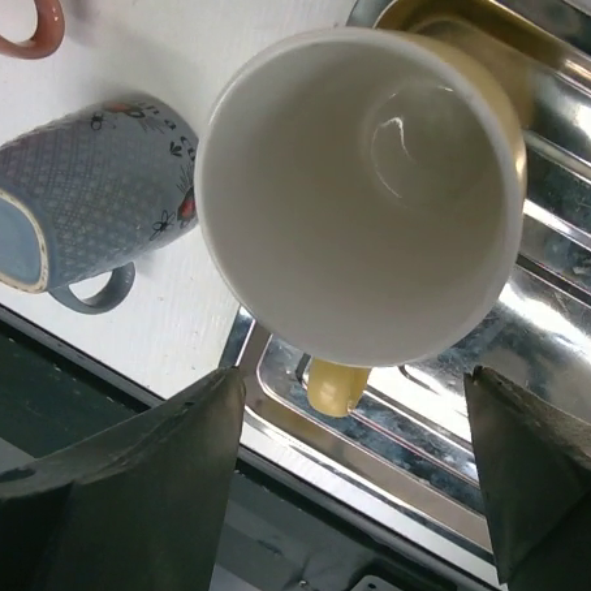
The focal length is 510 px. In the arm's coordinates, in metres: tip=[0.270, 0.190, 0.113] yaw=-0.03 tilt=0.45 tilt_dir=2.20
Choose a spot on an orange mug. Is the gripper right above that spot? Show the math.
Orange mug: at (48, 35)
Going straight down, the gripper lands at: (356, 372)
Offset right in the picture ≈ -0.153 m
Offset up in the picture ≈ 0.087 m
Picture right, in the arm's axes = (cos(yaw), sin(yaw)) = (cos(-0.03), sin(-0.03)) = (1.000, -0.030)
Picture up, in the arm's axes = (-sin(yaw), cos(yaw)) = (0.030, 1.000)
Move = offset right × picture right + offset up × picture up = -0.153 × (1.000, -0.030) + 0.087 × (0.030, 1.000) = (-0.150, 0.092) m
Goal = tip + move = (0.270, 0.190) + (-0.150, 0.092) = (0.120, 0.282) m
Distance to move = √((-0.150)² + 0.092²) = 0.176 m
Lined up (within 0.02 m)? 0.176 ≥ 0.02, so no
